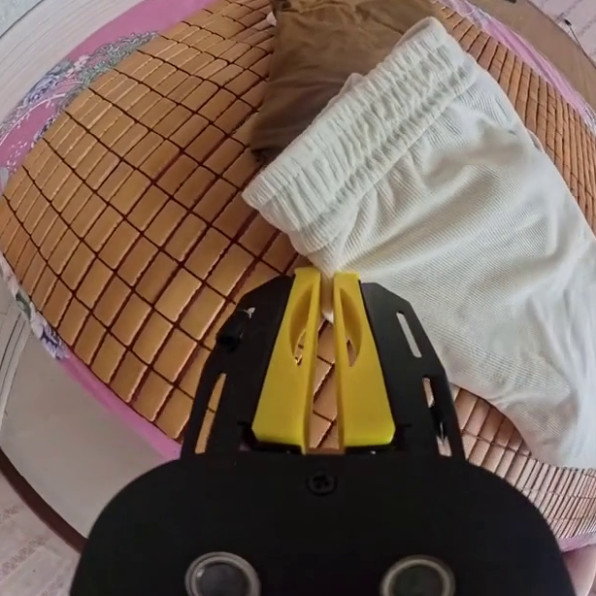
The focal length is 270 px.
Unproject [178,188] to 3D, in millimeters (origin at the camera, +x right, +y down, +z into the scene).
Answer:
(-107, -92, 216)

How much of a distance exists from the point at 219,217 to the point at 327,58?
0.193 m

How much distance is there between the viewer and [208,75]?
0.228 meters

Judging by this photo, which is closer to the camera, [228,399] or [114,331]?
[228,399]

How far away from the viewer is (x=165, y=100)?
22.2 centimetres

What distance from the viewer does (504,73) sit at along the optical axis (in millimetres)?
289

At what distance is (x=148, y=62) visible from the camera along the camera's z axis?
22.7 cm

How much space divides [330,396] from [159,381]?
0.135m

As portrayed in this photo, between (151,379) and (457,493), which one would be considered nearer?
(457,493)

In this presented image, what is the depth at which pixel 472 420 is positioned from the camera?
21.5 cm

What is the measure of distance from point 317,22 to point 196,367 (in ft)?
1.232

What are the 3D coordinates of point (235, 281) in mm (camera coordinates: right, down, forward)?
(-49, -13, 212)

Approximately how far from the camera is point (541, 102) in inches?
11.53

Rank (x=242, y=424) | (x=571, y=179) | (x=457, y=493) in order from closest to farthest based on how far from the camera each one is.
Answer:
(x=457, y=493) < (x=242, y=424) < (x=571, y=179)

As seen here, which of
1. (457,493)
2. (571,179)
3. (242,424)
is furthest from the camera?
(571,179)

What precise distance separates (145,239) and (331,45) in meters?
0.269

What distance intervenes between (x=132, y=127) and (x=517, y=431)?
0.517 meters

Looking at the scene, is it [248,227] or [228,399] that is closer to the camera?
[228,399]

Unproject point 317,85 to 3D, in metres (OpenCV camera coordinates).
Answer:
(0.013, -0.188, 0.197)

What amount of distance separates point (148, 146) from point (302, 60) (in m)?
0.173

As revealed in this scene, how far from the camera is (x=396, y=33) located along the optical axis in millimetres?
218

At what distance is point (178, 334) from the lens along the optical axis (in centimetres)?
20.4

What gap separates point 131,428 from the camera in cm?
19.7
